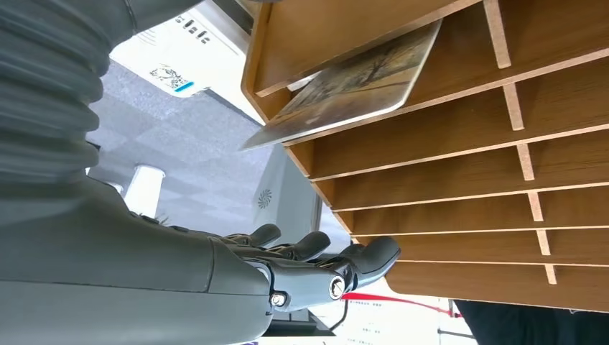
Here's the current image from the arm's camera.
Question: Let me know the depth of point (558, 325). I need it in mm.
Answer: 548 millimeters

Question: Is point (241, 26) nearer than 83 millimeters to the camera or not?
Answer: no

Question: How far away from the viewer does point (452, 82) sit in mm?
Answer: 108 millimeters

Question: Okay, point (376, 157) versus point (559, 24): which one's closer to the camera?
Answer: point (559, 24)

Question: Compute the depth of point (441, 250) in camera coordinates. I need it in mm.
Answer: 177 millimeters

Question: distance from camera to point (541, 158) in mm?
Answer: 121 millimeters

